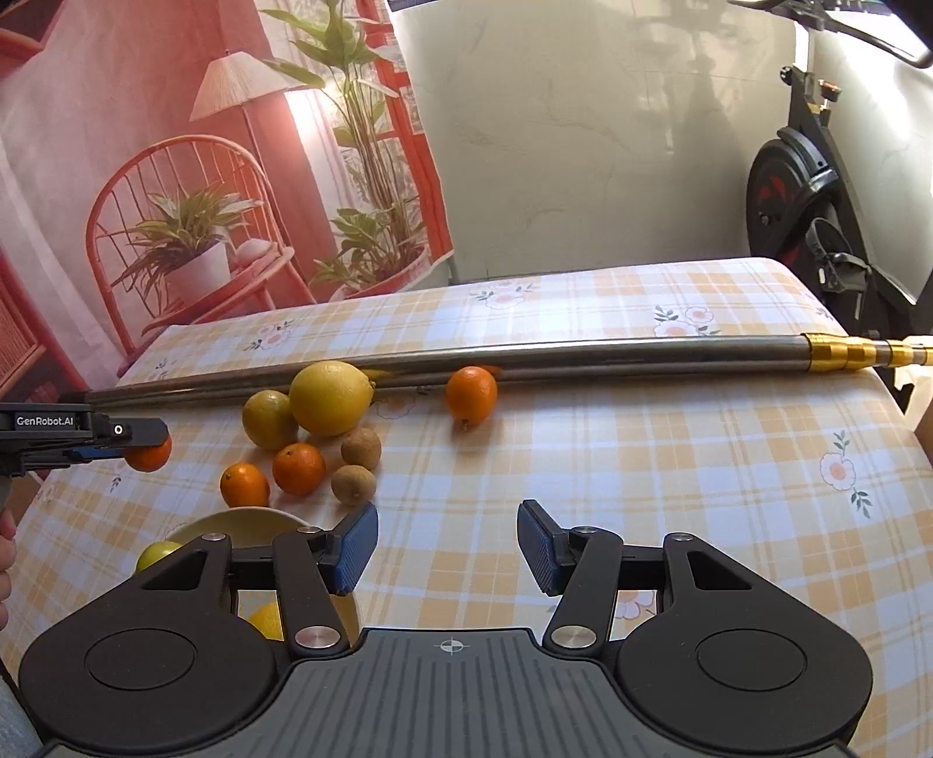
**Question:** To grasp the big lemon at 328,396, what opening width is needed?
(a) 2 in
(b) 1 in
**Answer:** (a) 2 in

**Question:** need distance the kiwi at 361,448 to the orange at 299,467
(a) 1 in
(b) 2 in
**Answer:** (b) 2 in

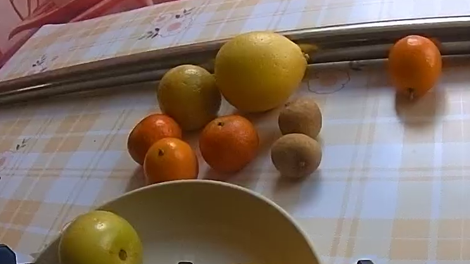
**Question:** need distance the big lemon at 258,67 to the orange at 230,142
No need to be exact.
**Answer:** 2 in

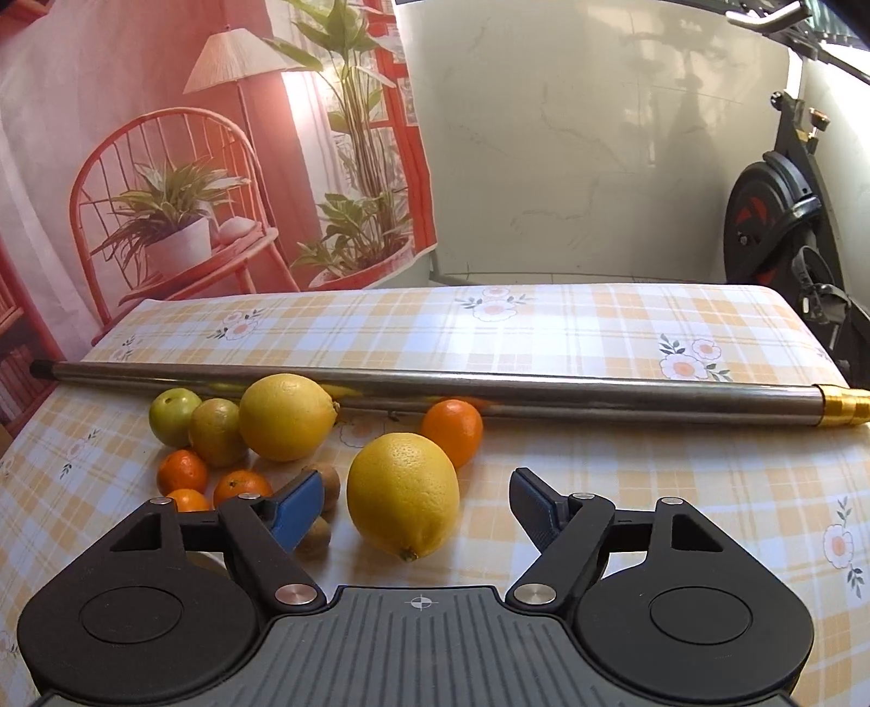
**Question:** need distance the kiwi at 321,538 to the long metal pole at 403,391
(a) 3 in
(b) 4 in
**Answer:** (b) 4 in

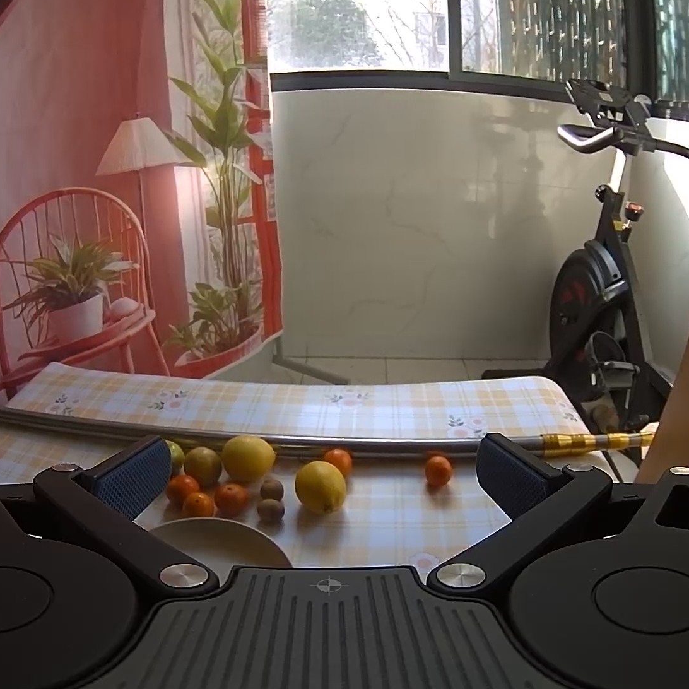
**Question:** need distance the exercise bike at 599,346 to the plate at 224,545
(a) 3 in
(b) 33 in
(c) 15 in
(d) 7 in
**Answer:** (b) 33 in

